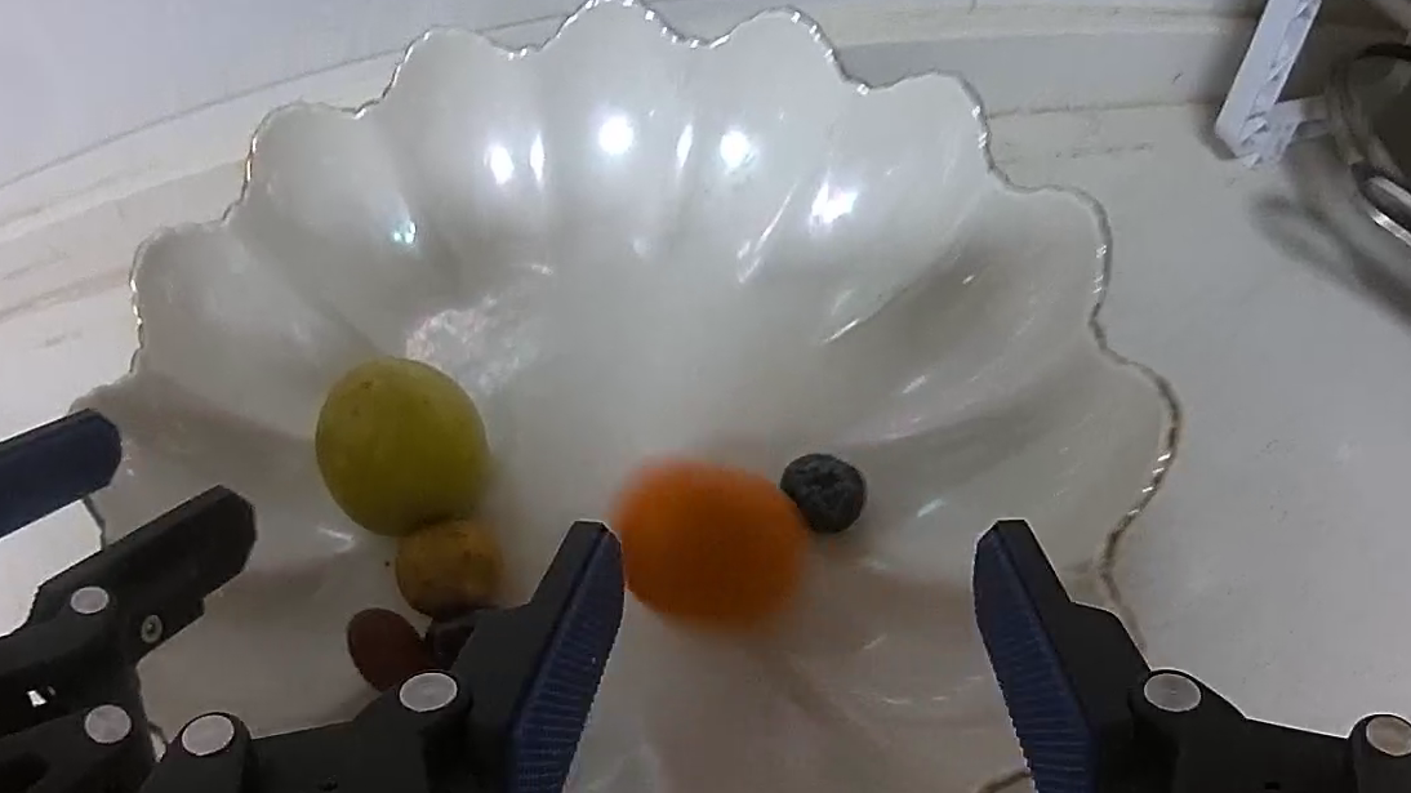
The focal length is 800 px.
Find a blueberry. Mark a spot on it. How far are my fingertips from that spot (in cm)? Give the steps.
Where the fingertips would meet: pixel (804, 543), depth ≈ 12.9 cm
Blueberry: pixel (826, 486), depth ≈ 20.7 cm
Ahead = object depth − fingertip depth = 20.7 − 12.9 = 7.8 cm
Right of the fingertips ≈ 0.6 cm
Down from the fingertips ≈ 0.6 cm
Distance = √(ahead² + right² + down²) = √(7.8² + 0.6² + 0.6²) = 7.8 cm
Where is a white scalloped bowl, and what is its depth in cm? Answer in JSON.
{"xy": [654, 243], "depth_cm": 27.1}
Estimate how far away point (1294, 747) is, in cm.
6.5
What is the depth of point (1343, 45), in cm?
28.9
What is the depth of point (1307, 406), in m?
0.252
